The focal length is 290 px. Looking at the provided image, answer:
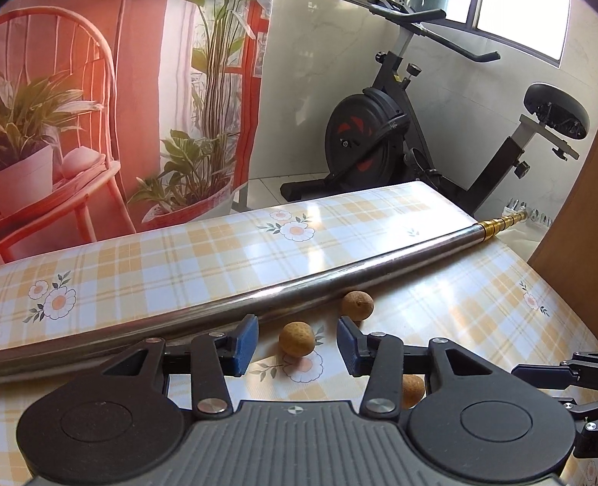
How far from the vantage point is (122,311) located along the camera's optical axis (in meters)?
0.201

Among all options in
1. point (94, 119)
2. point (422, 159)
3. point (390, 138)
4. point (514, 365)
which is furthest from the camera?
point (390, 138)

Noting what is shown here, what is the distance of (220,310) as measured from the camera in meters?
0.192

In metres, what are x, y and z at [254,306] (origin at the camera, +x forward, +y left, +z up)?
(0.201, 0.032, -0.046)

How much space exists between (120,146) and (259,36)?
0.497m

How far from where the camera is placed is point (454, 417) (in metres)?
0.048

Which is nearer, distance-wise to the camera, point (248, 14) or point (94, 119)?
point (94, 119)

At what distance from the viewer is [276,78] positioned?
1097 mm

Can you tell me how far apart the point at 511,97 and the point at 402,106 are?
1.505 ft

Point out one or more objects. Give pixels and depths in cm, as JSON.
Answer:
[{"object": "metal pole", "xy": [302, 280], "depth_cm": 22.4}, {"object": "longan", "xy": [297, 337], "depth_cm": 19.2}]

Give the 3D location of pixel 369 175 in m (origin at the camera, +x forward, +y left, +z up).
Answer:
(1.111, -0.286, 0.276)

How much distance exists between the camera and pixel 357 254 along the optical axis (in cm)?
30.7

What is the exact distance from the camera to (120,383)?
58mm

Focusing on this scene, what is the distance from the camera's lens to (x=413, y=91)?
1.102 m

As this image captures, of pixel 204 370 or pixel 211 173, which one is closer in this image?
pixel 204 370

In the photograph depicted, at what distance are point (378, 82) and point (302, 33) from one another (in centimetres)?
41.2

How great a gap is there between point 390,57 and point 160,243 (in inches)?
41.36

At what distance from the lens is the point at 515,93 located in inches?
28.38
